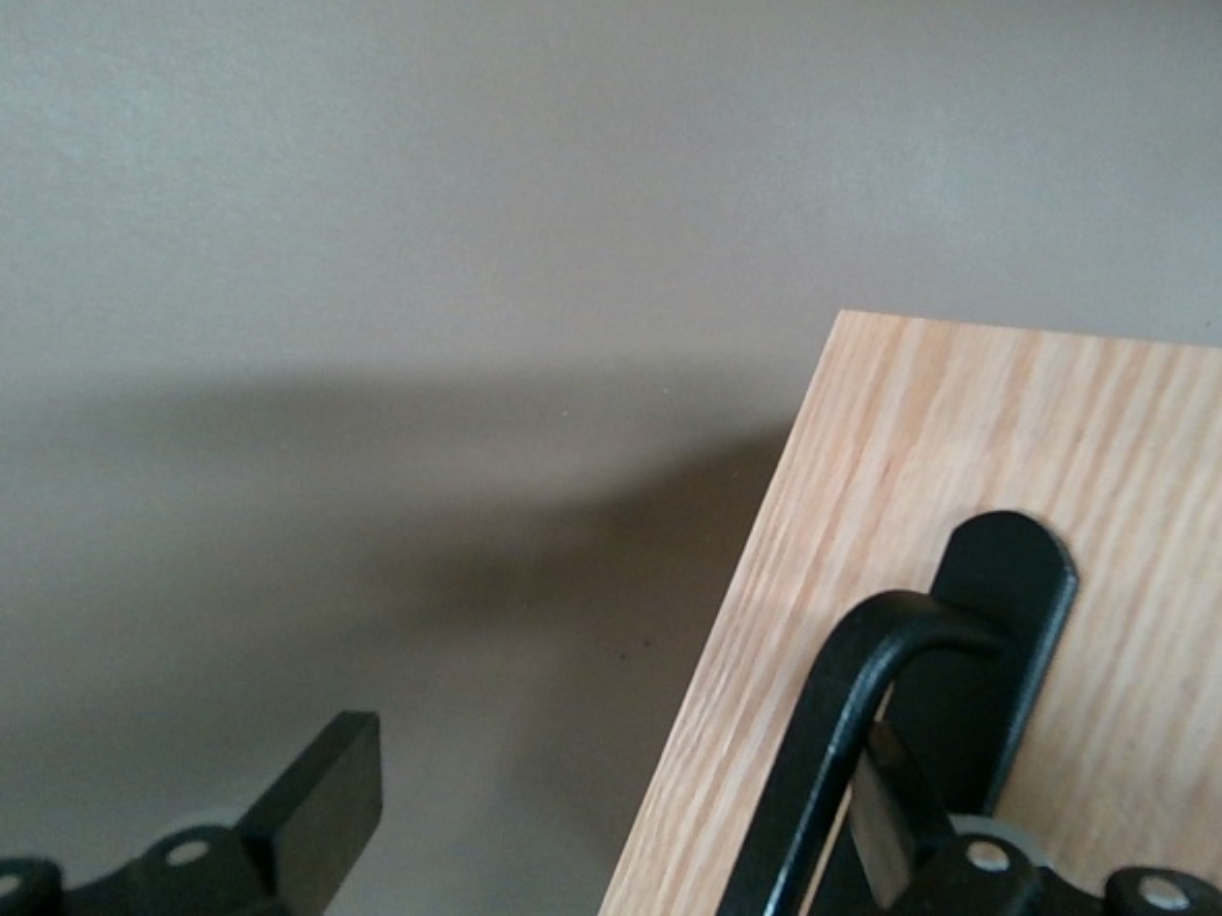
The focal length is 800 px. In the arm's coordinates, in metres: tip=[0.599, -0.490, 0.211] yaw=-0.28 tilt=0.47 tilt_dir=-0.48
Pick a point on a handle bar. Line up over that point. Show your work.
Handle bar: pixel (838, 739)
Where the gripper would land: (417, 446)
Gap right in the image ≈ 0.026 m
Gap up in the image ≈ 0.004 m
Image right, in the arm's axes = (cos(yaw), sin(yaw)) = (cos(-0.28), sin(-0.28)) = (0.961, -0.276)
Image up, in the arm's axes = (-sin(yaw), cos(yaw)) = (0.276, 0.961)
Move = gap right * image right + gap up * image up = 0.026 * (0.961, -0.276) + 0.004 * (0.276, 0.961) = (0.026, -0.003) m
New position = tip + move = (0.599, -0.490) + (0.026, -0.003) = (0.625, -0.493) m
Distance to move = sqrt(0.026^2 + (-0.003)^2) = 0.026 m
Lined up to begin with (within 0.02 m)? 0.026 >= 0.02, so no
